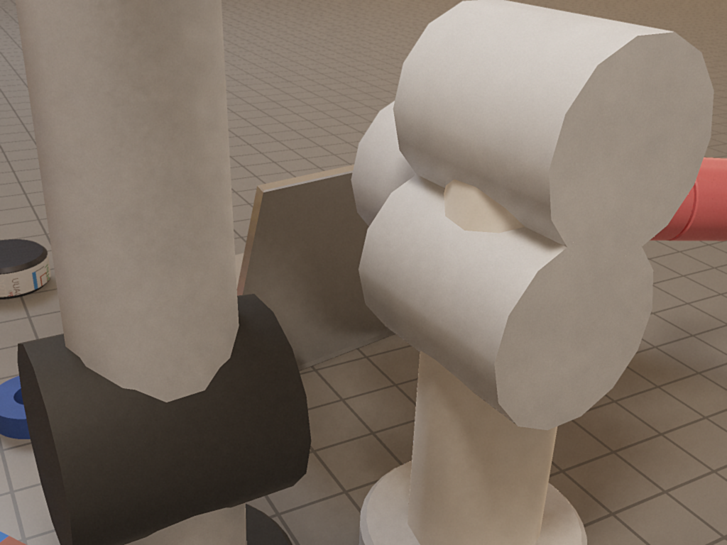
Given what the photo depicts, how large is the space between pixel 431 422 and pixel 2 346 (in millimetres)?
477

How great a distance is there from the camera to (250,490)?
414mm

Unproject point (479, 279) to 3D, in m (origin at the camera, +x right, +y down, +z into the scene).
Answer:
(0.056, 0.004, 0.395)

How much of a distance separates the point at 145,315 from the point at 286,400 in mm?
84

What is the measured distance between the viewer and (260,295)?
2.070ft

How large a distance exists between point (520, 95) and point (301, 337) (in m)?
0.39

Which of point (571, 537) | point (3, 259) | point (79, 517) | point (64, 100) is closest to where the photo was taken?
point (64, 100)

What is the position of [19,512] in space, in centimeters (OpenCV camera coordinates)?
(-23.5, 16.4, 56.5)

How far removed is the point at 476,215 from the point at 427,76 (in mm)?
75

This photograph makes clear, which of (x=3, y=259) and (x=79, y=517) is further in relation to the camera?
(x=3, y=259)

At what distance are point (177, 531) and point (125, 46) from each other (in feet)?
0.77

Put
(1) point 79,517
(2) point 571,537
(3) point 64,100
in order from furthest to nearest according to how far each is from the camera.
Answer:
1. (2) point 571,537
2. (1) point 79,517
3. (3) point 64,100

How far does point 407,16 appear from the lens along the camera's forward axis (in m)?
2.82

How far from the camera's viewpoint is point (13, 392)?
2.169 feet

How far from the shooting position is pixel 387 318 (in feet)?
1.53

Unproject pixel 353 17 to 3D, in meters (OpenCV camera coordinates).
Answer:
(-0.032, -0.853, 2.759)

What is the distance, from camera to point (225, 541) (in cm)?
43.5

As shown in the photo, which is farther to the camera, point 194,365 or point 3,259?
point 3,259

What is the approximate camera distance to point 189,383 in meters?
0.38

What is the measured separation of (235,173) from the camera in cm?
123.8

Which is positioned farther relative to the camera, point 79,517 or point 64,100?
point 79,517

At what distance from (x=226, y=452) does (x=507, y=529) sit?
0.593 feet

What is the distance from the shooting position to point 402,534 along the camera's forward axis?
50.9 cm
